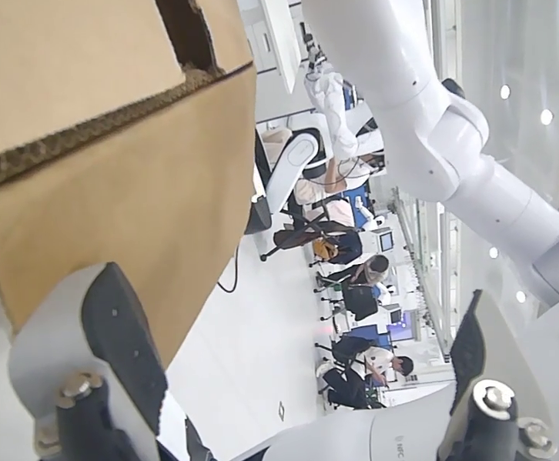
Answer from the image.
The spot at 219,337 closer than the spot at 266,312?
yes

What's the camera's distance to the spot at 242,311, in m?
2.50

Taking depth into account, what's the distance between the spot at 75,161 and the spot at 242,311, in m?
2.47

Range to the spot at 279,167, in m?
2.08

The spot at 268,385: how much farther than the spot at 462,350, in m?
2.51

